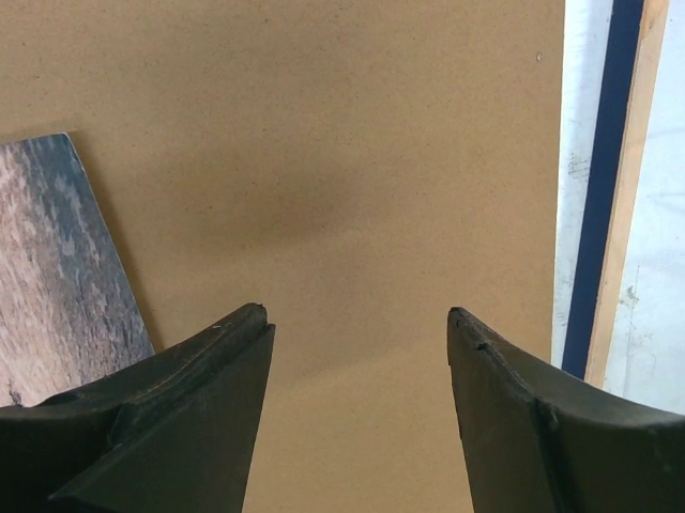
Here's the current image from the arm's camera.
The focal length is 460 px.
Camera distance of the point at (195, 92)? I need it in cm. 19
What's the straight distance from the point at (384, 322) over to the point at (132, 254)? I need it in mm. 120
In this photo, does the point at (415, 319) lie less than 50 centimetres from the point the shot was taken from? Yes
